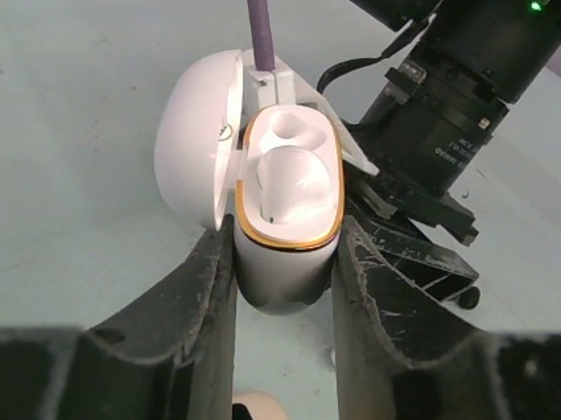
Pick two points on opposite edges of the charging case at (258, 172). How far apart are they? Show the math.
Physical size ≈ 4.9 cm
Endpoints: (180, 78), (329, 259)
Size in the image = sqrt((329 - 180)^2 + (259 - 78)^2) = 234 px
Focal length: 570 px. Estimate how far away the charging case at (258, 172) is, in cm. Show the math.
Distance = focal length * physical size / size in the image = 570 * 4.9 / 234 = 11.9 cm
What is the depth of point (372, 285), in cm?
9.6
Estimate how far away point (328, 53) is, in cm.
62.2
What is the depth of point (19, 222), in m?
0.34
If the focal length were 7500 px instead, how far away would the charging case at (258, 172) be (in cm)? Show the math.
Distance = focal length * physical size / size in the image = 7500 * 4.9 / 234 = 157.1 cm
